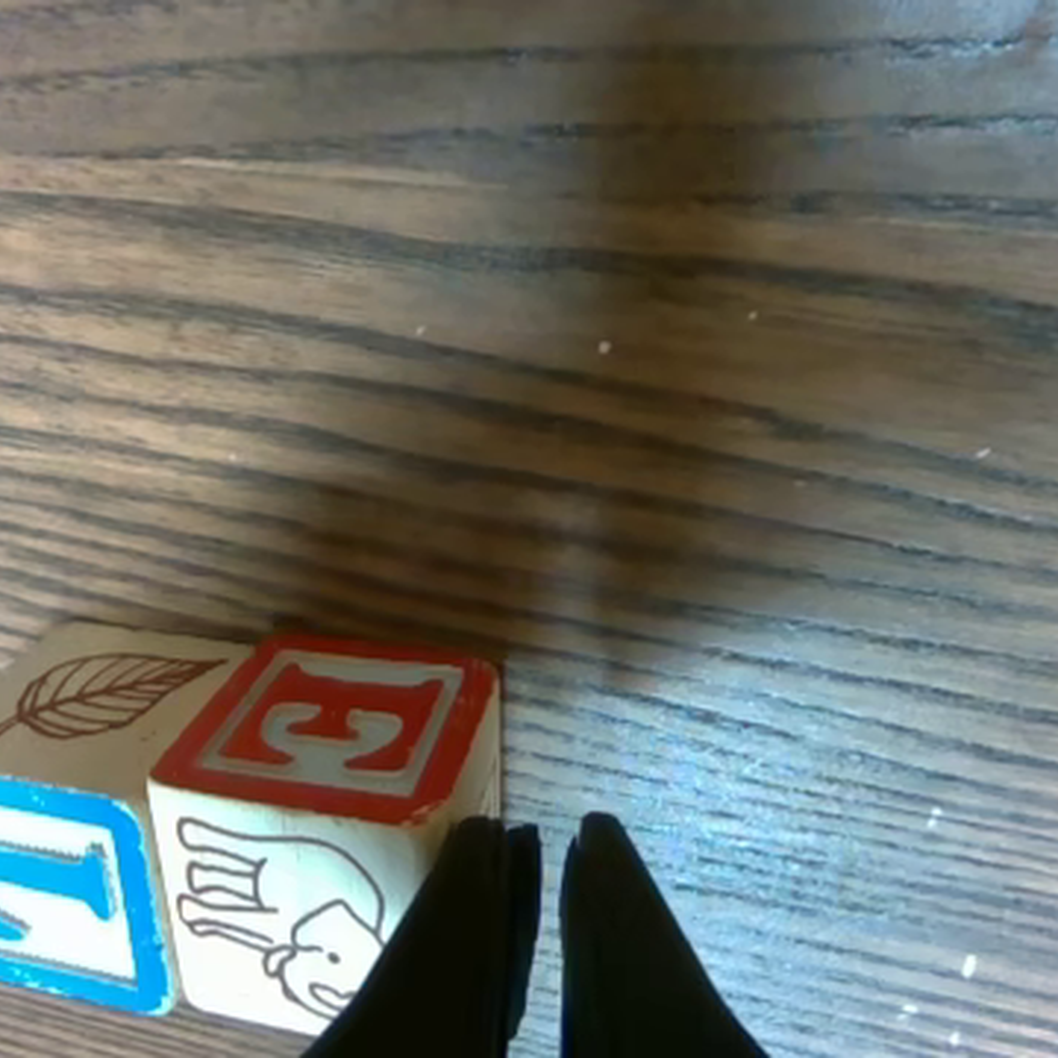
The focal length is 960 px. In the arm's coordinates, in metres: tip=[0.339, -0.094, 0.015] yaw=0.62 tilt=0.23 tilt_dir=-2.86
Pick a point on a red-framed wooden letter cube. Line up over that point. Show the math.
Red-framed wooden letter cube: pixel (339, 733)
Spot straight below the gripper: (542, 745)
Gap right in the image ≈ -0.018 m
Gap up in the image ≈ 0.011 m
Image right, in the arm's axes = (cos(yaw), sin(yaw)) = (cos(0.62), sin(0.62)) = (0.814, 0.581)
Image up, in the arm's axes = (-sin(yaw), cos(yaw)) = (-0.581, 0.814)
Move = gap right × image right + gap up × image up = -0.018 × (0.814, 0.581) + 0.011 × (-0.581, 0.814) = (-0.021, -0.002) m
New position = tip + move = (0.339, -0.094) + (-0.021, -0.002) = (0.318, -0.096) m
Distance to move = √((-0.021)² + (-0.002)²) = 0.021 m
Lined up to begin with (within 0.02 m)? 0.021 ≥ 0.02, so no
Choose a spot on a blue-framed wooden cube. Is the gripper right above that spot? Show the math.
Blue-framed wooden cube: pixel (39, 900)
Spot straight below the gripper: (542, 745)
Gap right in the image ≈ -0.049 m
Gap up in the image ≈ -0.008 m
Image right, in the arm's axes = (cos(yaw), sin(yaw)) = (cos(0.62), sin(0.62)) = (0.814, 0.581)
Image up, in the arm's axes = (-sin(yaw), cos(yaw)) = (-0.581, 0.814)
Move = gap right × image right + gap up × image up = -0.049 × (0.814, 0.581) + (-0.008) × (-0.581, 0.814) = (-0.035, -0.035) m
New position = tip + move = (0.339, -0.094) + (-0.035, -0.035) = (0.304, -0.129) m
Distance to move = √((-0.035)² + (-0.035)²) = 0.049 m
Lined up (within 0.02 m)? 0.049 ≥ 0.02, so no
